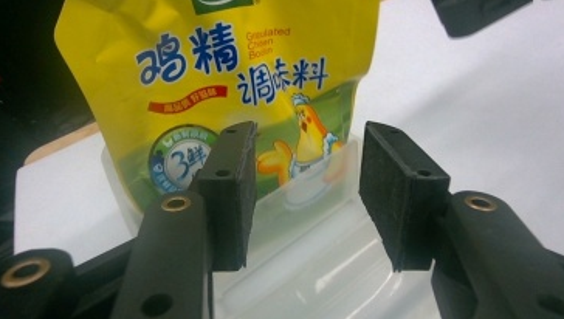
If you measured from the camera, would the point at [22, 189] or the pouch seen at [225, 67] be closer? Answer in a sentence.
Looking at the point at [22, 189] and the pouch seen at [225, 67], what sits nearer the lens is the pouch seen at [225, 67].
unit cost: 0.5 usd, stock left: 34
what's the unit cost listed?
the unit cost is 0.5 usd.
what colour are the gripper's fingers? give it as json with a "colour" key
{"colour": "black"}
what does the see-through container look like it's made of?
clear plastic
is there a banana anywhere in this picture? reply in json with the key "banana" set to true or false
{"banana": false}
